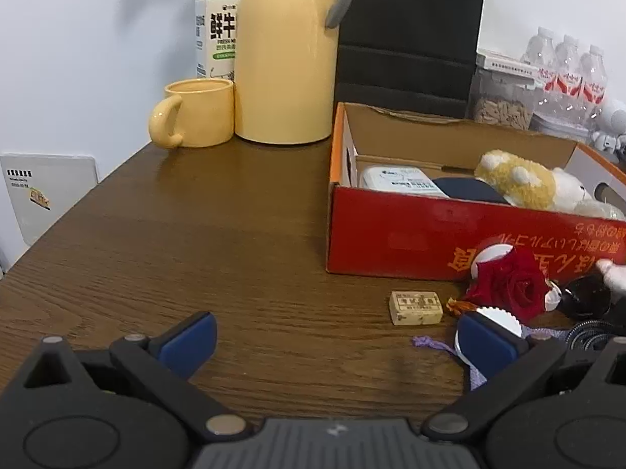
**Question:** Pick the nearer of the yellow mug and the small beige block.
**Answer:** The small beige block

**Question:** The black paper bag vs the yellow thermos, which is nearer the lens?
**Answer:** The yellow thermos

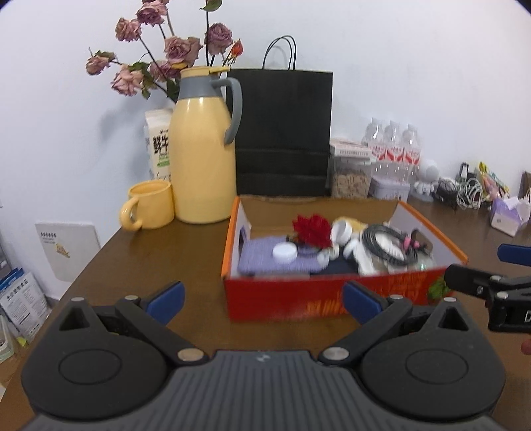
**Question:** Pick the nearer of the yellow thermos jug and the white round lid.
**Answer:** The white round lid

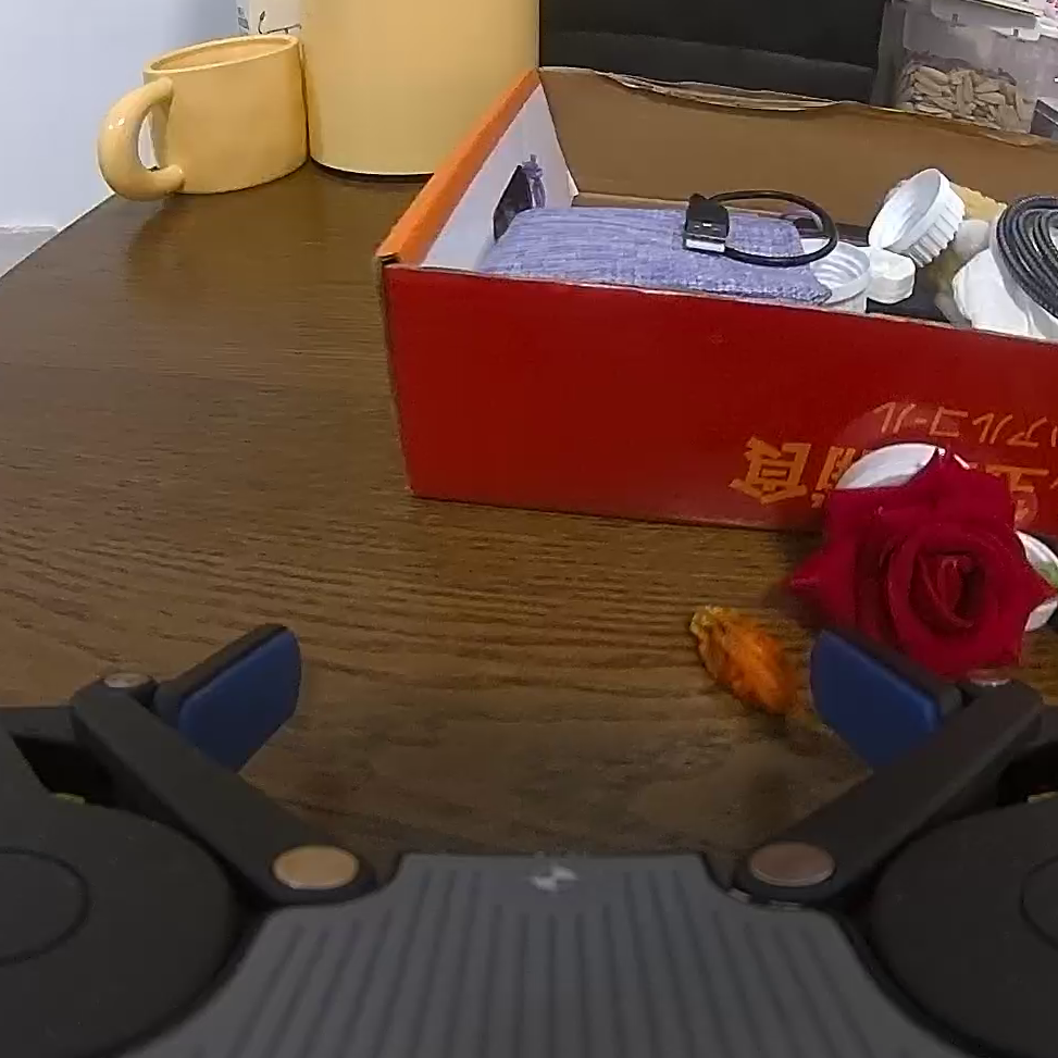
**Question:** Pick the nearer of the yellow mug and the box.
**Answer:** The box

